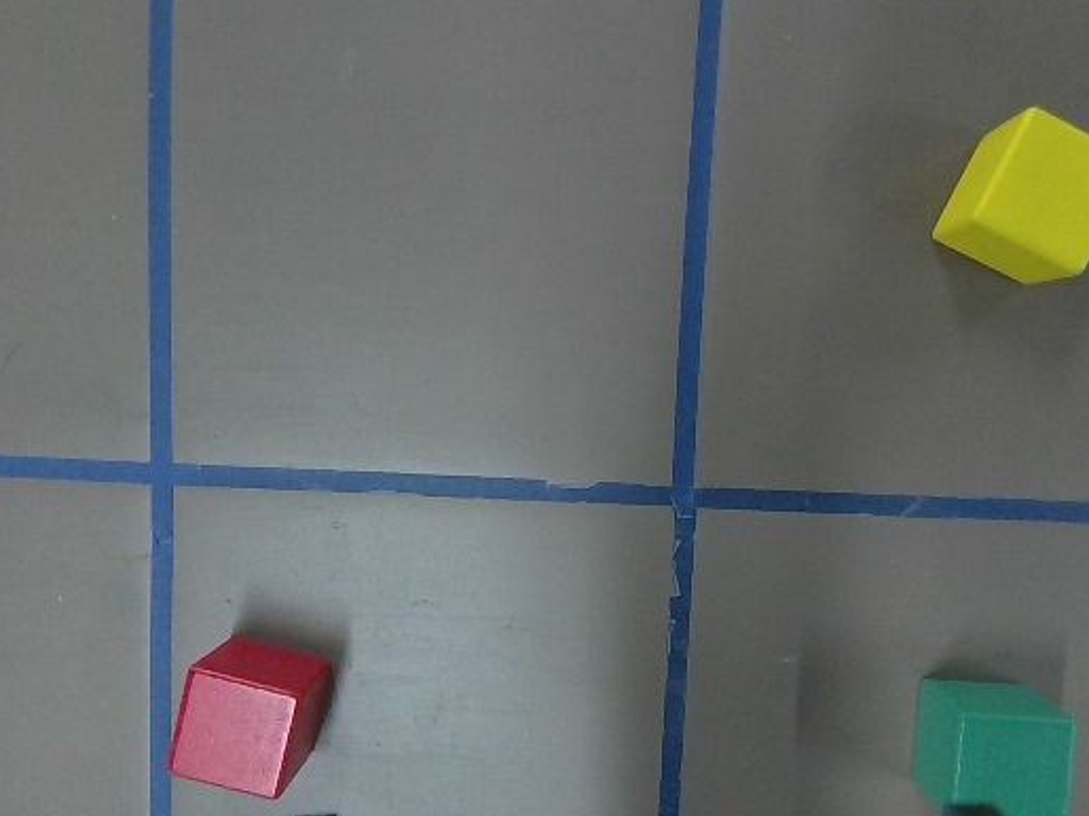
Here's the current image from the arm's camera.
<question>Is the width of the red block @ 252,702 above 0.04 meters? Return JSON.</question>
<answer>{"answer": true}</answer>
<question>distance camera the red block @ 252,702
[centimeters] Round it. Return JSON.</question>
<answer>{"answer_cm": 41}</answer>
